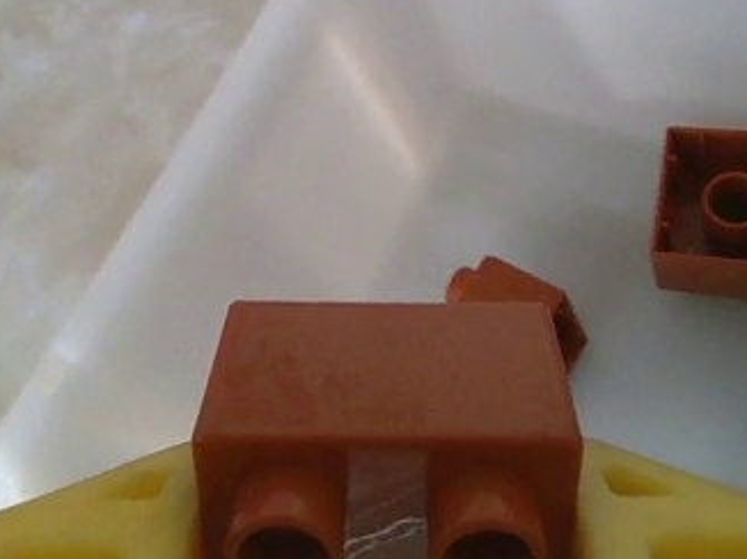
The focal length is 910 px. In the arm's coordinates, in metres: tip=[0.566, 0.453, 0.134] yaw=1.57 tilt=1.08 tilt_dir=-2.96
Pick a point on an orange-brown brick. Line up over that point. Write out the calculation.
Orange-brown brick: at (386, 415)
Spot straight below the gripper: (380, 489)
Gap right in the picture: about 0.007 m
Gap up in the picture: about 0.001 m
Picture right, in the arm's axes = (cos(yaw), sin(yaw)) = (cos(1.57), sin(1.57)) = (0.001, 1.000)
Picture up, in the arm's axes = (-sin(yaw), cos(yaw)) = (-1.000, 0.001)
Move = gap right * picture right + gap up * picture up = 0.007 * (0.001, 1.000) + 0.001 * (-1.000, 0.001) = (-0.001, 0.007) m
Target = tip + move = (0.566, 0.453) + (-0.001, 0.007) = (0.565, 0.460) m
Length of the move = sqrt((-0.001)^2 + 0.007^2) = 0.007 m
Already lined up (within 0.02 m)? 0.007 < 0.02, so yes
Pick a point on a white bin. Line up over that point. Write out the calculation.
White bin: at (214, 129)
Spot straight below the gripper: (380, 489)
Gap right in the picture: about -0.044 m
Gap up in the picture: about 0.079 m
Picture right, in the arm's axes = (cos(yaw), sin(yaw)) = (cos(1.57), sin(1.57)) = (0.001, 1.000)
Picture up, in the arm's axes = (-sin(yaw), cos(yaw)) = (-1.000, 0.001)
Move = gap right * picture right + gap up * picture up = -0.044 * (0.001, 1.000) + 0.079 * (-1.000, 0.001) = (-0.079, -0.044) m
Target = tip + move = (0.566, 0.453) + (-0.079, -0.044) = (0.487, 0.409) m
Length of the move = sqrt((-0.079)^2 + (-0.044)^2) = 0.090 m
Already lined up (within 0.02 m)? 0.090 >= 0.02, so no
